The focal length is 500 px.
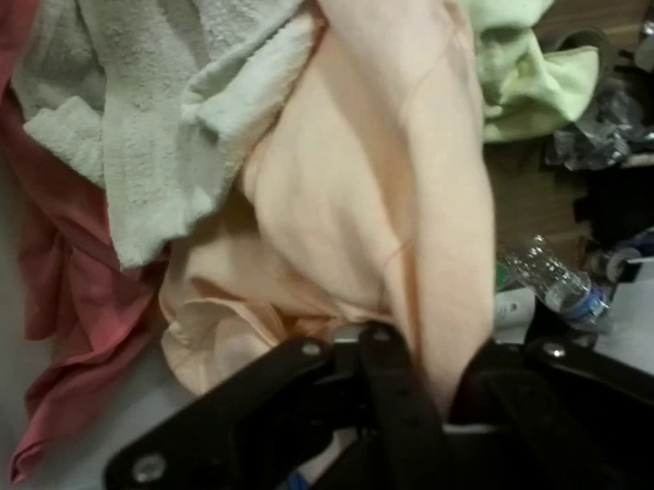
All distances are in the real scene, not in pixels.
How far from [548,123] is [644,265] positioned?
11.84 inches

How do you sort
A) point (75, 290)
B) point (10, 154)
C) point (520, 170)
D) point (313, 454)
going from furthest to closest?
point (520, 170) → point (75, 290) → point (10, 154) → point (313, 454)

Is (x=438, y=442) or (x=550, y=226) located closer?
(x=438, y=442)

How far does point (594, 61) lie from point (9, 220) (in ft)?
1.97

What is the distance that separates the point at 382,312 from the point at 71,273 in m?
0.21

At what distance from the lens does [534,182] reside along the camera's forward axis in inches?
26.53

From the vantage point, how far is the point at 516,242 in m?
0.70

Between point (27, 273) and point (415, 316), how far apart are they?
0.773 ft

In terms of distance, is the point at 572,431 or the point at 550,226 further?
the point at 550,226

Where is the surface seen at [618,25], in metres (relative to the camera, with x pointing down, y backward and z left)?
(-0.276, -0.645, -0.365)

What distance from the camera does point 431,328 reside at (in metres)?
0.12

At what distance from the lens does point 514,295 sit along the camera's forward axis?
27.75 inches

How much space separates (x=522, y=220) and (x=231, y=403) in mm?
659

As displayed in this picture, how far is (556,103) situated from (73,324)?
1.690ft

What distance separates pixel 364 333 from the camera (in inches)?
5.20

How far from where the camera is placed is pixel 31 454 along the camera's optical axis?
27.2cm

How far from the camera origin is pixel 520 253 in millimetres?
698

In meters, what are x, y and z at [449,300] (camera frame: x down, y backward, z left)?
(0.014, -0.123, -0.030)

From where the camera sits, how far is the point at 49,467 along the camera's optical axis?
0.32m

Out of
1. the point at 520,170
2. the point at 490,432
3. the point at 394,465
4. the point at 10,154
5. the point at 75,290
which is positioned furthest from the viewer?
the point at 520,170

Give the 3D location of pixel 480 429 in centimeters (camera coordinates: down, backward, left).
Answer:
(3.6, -9.8, -3.0)

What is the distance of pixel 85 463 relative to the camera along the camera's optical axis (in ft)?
1.08

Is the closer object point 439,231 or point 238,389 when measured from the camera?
point 238,389
